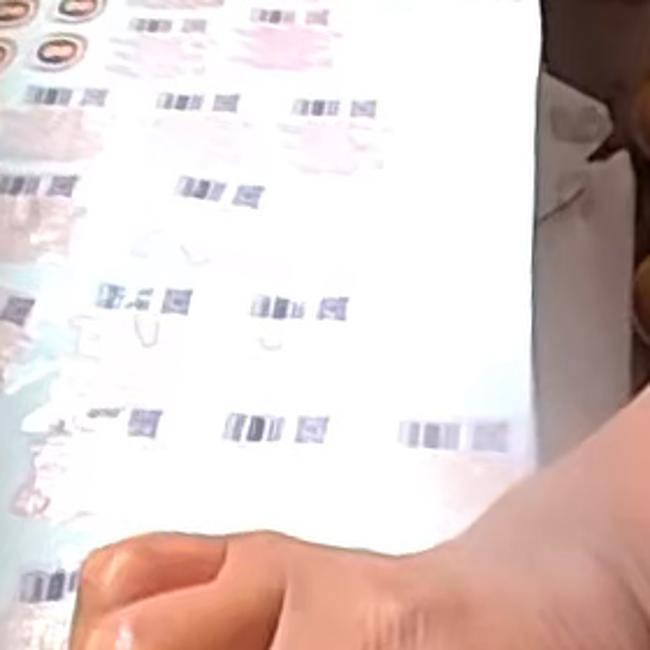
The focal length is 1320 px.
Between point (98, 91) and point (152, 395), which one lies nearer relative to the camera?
point (152, 395)

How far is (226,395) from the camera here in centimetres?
42.3

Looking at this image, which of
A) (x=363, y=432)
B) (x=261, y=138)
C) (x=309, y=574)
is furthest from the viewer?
(x=261, y=138)

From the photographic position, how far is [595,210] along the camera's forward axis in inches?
50.56

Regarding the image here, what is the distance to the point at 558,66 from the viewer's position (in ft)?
4.686

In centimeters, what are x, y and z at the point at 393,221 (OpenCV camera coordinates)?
(2.4, -3.7, 46.5)

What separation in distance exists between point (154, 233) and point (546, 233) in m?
0.859

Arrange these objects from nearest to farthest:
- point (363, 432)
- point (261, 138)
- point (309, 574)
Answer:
point (309, 574) < point (363, 432) < point (261, 138)

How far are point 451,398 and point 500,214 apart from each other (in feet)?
0.268

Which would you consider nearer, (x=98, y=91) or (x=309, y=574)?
(x=309, y=574)

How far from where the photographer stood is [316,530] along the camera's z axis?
0.393 m

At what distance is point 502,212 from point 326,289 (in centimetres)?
6.9

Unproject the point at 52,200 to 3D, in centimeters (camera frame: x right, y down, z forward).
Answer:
(-10.1, -4.6, 48.1)

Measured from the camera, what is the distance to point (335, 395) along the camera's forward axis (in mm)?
417

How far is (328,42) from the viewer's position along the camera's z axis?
53.1cm

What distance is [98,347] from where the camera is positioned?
0.442 metres

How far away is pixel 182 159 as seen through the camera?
48.8 centimetres

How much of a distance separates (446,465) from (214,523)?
0.070 m

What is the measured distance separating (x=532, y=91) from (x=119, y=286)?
179 millimetres

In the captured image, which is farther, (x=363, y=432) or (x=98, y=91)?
(x=98, y=91)

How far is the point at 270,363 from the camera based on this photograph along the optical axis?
0.429 m

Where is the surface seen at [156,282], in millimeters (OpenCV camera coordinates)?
(-58, -15, 454)

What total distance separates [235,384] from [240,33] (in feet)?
0.581
